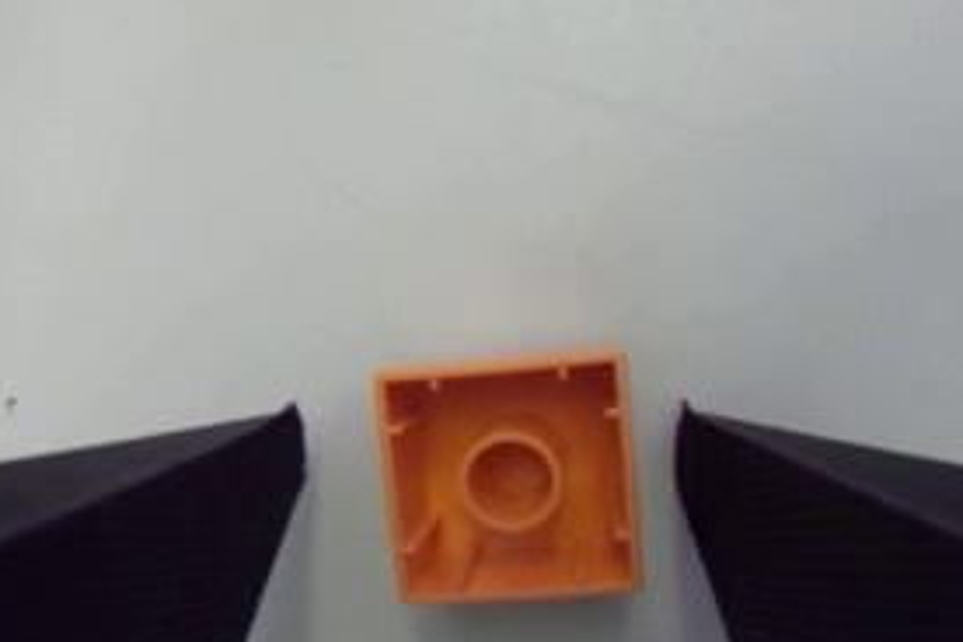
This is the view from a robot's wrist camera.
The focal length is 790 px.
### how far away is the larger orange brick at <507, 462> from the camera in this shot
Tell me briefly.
Approximately 10.2cm.

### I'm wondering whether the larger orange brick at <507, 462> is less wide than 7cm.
Yes

